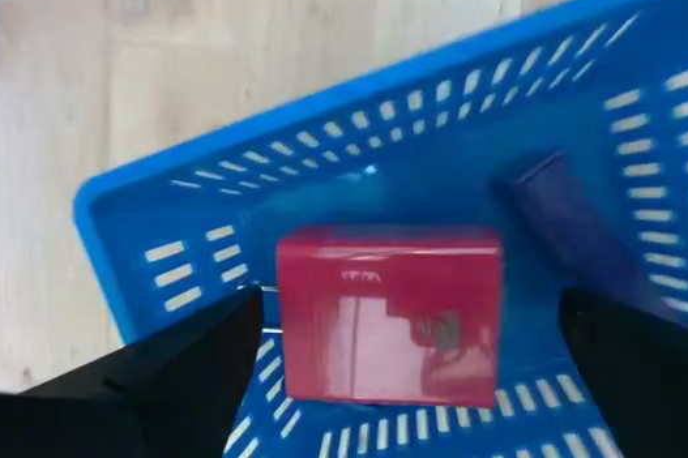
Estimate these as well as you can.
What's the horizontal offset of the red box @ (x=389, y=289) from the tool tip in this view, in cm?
left by 0.5
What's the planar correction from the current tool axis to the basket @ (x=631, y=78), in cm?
right by 6.7, up by 5.4
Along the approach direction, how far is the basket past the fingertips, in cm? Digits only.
3.7
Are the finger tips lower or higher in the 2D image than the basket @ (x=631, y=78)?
lower
